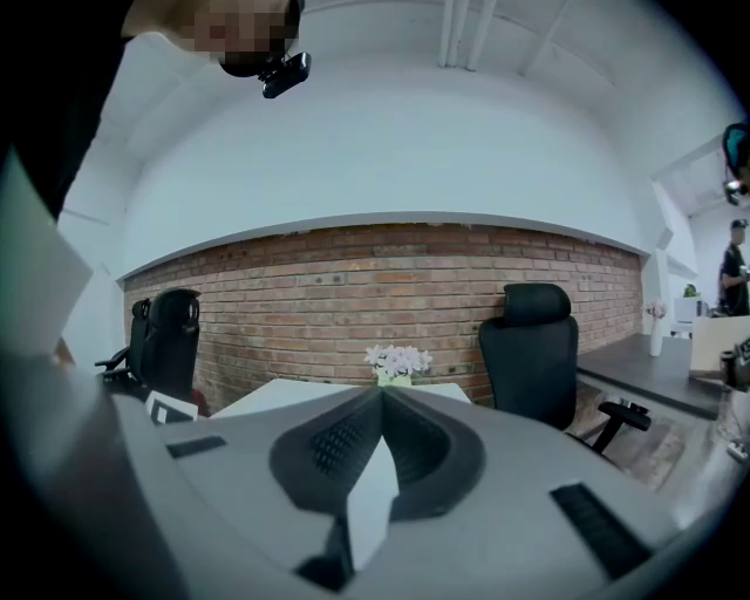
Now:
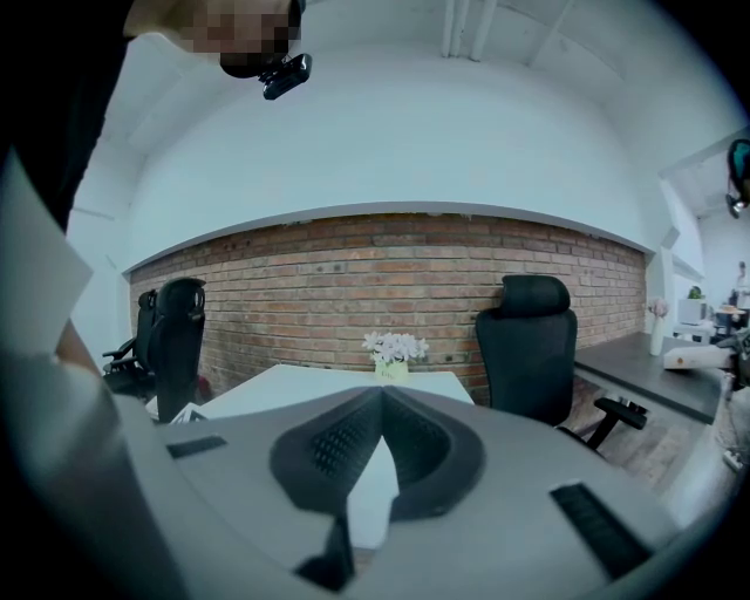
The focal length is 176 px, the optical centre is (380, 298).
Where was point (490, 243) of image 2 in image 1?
[490, 252]
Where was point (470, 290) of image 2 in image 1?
[472, 299]
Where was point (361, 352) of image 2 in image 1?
[362, 365]
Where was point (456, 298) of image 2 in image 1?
[458, 308]
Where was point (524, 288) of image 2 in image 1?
[526, 297]
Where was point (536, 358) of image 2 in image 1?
[539, 365]
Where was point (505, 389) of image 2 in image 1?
[510, 398]
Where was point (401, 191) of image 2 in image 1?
[402, 201]
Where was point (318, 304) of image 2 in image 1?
[317, 316]
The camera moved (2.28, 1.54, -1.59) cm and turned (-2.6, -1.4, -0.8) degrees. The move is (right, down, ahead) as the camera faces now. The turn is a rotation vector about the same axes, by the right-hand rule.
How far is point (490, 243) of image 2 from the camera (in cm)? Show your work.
Same point in image 1: (490, 252)
Lens distortion: too large to triangulate
Depth by eye: about 73.2 cm
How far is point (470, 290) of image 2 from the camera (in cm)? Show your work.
Same point in image 1: (472, 299)
Lens distortion: small
Without the rotation = (472, 299) rotated by (2.6, 1.4, 0.8) degrees = (478, 292)
Shift in x = 478 - 470 = 8 px, too small to triangulate
Depth by eye: about 74.3 cm
